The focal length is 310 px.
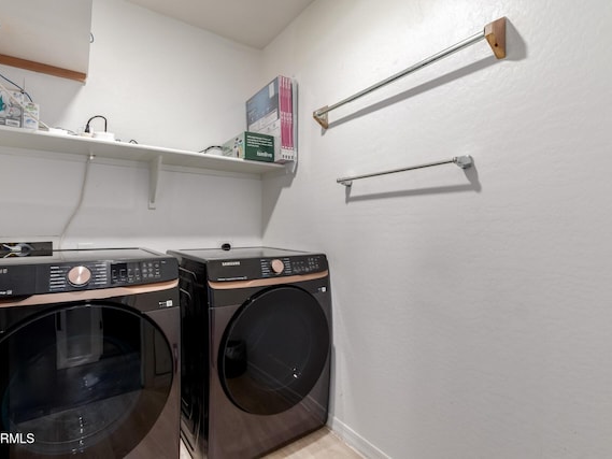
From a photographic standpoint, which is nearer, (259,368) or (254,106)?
(259,368)

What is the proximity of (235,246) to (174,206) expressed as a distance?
0.49 meters

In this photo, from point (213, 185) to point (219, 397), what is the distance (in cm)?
134

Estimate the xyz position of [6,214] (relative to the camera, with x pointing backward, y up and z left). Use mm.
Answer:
(-1530, 74, 1475)

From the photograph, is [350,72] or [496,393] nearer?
[496,393]

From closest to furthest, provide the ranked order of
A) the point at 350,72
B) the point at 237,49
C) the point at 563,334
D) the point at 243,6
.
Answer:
the point at 563,334 < the point at 350,72 < the point at 243,6 < the point at 237,49

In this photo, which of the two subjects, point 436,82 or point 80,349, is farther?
point 436,82

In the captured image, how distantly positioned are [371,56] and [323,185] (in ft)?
2.19

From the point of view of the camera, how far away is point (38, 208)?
161cm

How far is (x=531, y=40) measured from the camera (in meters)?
0.96

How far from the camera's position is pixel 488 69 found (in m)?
1.07

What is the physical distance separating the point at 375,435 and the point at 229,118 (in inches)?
83.0

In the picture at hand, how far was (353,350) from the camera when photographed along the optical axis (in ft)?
5.17

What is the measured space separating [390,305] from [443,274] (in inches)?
11.5

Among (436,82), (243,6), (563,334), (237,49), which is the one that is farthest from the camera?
(237,49)

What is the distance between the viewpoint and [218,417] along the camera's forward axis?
1.32m

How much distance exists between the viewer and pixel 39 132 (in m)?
1.32

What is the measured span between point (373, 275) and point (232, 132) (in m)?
1.48

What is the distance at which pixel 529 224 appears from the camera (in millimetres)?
972

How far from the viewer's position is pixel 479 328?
110cm

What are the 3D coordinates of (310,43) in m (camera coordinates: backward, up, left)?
(-1.88, 1.11, -0.02)

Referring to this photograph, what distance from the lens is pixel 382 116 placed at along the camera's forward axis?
4.72ft

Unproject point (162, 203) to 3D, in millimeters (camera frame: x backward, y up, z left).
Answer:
(-1966, 162, 902)
